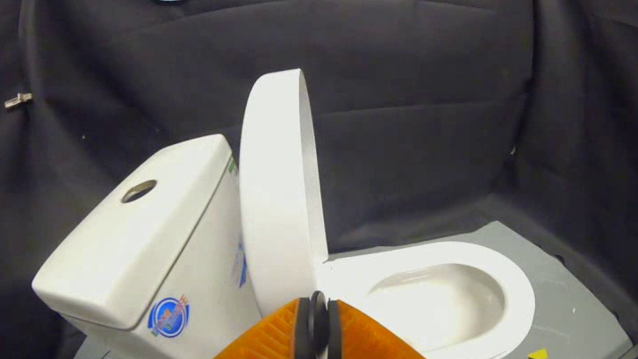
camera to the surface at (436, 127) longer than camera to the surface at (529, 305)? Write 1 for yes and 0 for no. 1
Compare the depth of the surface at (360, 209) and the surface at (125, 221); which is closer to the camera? the surface at (125, 221)
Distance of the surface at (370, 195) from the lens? 981 millimetres
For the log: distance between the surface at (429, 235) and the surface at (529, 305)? 751 millimetres
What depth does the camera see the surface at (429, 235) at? 1106 millimetres
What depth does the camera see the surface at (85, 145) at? 757 millimetres
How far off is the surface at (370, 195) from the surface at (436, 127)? 339 millimetres
